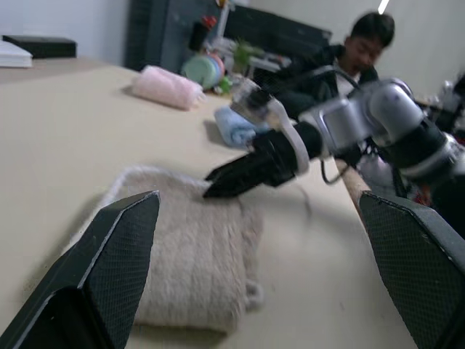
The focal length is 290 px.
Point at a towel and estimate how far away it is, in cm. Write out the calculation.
Pixel: (158, 85)
Edge pixels: (137, 78), (204, 98)
Apparent size = sqrt((204 - 137)^2 + (98 - 78)^2) = 70 px
True size ≈ 15.2 cm
Distance = focal length * true size / apparent size = 290 * 15.2 / 70 = 63.0 cm
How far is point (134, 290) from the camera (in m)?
0.08
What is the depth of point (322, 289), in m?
0.25
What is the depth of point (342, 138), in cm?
31.2
